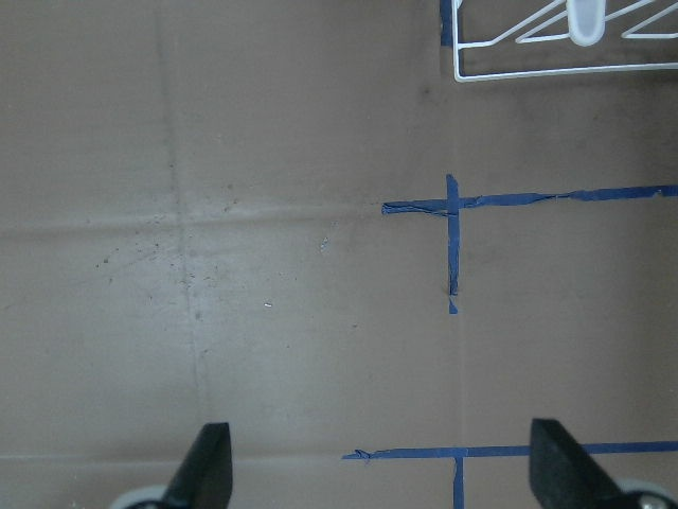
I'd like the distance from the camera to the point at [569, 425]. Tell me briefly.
46.8 cm.
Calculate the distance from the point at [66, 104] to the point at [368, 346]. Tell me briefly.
Straight line: 35.8 cm.
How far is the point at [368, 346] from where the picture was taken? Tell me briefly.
46.8 cm, roughly.
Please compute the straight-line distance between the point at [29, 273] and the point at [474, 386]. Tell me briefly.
Straight line: 44.3 cm.
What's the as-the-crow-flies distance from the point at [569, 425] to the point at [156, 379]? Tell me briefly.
Around 40.2 cm, point to point.
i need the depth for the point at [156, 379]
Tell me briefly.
It's roughly 48.7 cm from the lens.
